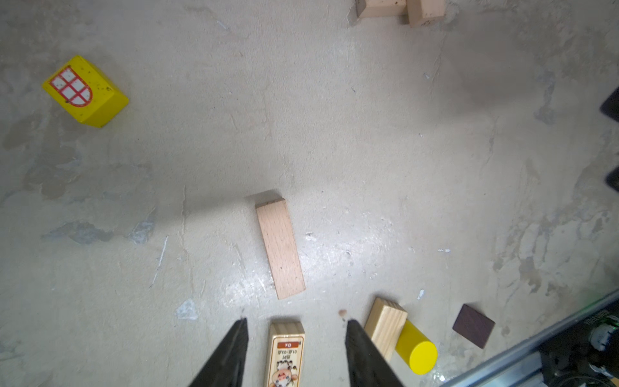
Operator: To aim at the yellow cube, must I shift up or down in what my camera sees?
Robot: Up.
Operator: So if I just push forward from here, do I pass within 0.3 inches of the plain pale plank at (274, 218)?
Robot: No.
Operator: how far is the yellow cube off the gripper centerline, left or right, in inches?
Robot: 5.3 inches left.
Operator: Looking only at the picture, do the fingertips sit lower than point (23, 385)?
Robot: No.
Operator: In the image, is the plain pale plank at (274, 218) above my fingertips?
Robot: Yes.
